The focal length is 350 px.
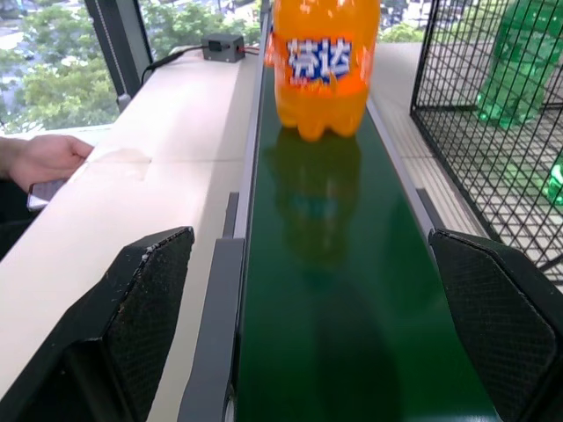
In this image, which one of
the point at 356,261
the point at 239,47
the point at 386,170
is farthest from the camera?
the point at 239,47

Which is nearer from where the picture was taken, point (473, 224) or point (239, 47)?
point (473, 224)

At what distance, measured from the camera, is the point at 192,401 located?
10.4 centimetres

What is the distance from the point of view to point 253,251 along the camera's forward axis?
0.154 m

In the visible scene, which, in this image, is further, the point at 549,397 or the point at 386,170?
the point at 386,170

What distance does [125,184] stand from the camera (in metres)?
0.306

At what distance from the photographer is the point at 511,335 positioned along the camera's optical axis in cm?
6.6

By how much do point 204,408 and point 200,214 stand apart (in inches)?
7.32

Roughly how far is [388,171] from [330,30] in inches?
3.39

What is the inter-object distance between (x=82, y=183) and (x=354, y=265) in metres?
0.271

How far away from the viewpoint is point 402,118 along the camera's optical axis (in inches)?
15.28

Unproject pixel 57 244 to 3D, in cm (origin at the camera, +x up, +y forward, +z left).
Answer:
(-2.4, 25.2, 16.4)

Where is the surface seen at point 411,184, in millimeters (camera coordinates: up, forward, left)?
(16, 190, -71)

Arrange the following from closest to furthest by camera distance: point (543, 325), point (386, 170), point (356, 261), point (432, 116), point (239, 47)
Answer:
point (543, 325) < point (356, 261) < point (386, 170) < point (432, 116) < point (239, 47)

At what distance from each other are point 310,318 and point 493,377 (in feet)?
0.219

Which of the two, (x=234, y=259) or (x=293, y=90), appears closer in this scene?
(x=234, y=259)

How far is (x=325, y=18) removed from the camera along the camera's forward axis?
192mm

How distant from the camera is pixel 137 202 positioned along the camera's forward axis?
0.287 meters

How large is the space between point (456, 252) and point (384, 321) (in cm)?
4.9

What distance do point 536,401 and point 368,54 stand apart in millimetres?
197

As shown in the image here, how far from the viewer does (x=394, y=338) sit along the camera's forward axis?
12.0 cm

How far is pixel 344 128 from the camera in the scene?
226 millimetres

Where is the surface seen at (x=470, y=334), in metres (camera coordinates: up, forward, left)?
(-0.029, 0.081, -0.044)
